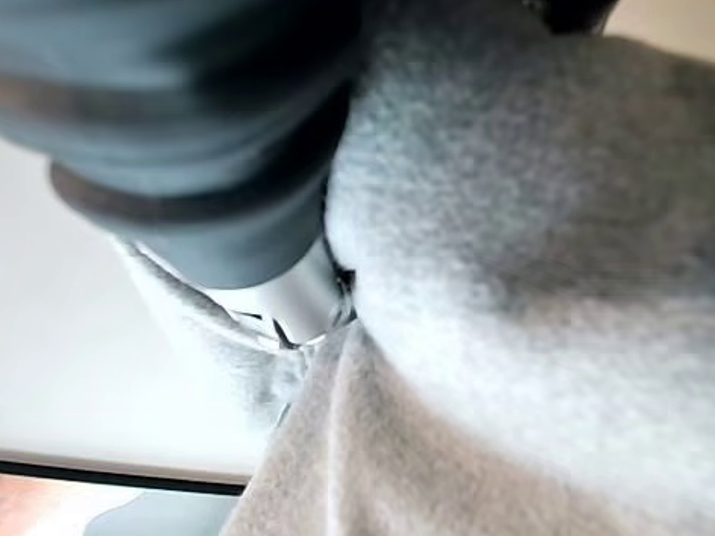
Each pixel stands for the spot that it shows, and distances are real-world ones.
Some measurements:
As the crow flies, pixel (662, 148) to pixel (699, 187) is 0.7 cm.
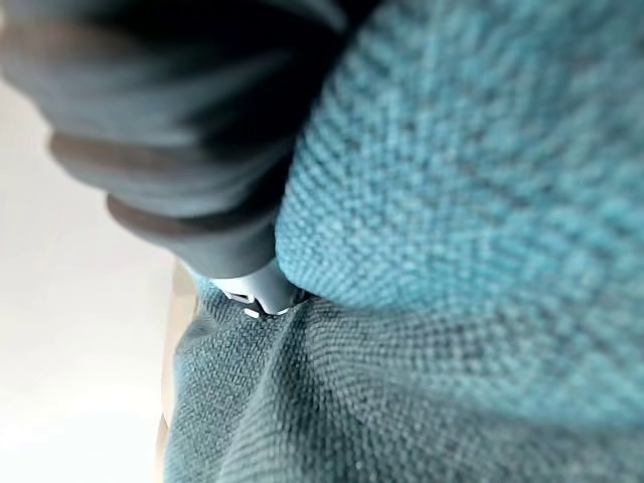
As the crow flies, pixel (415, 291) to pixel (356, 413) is 3.1 cm.
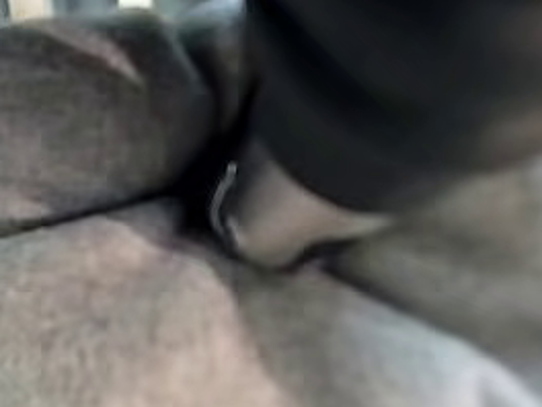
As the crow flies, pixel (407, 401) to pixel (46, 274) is 5.4 cm.
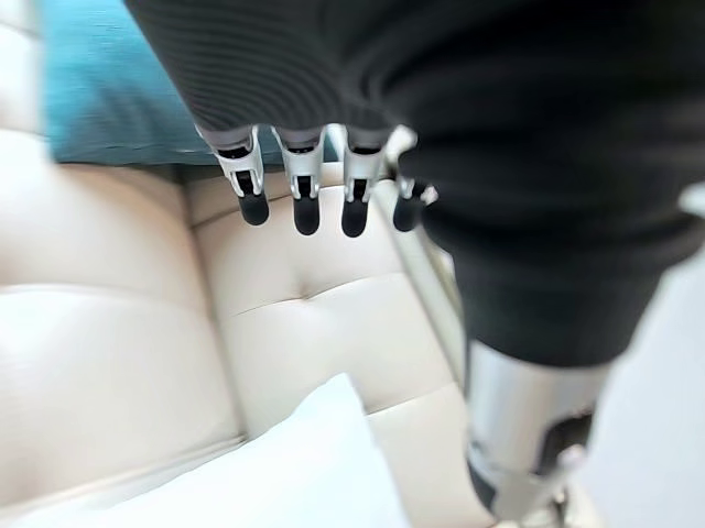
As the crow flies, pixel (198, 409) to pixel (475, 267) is 48.3 cm.
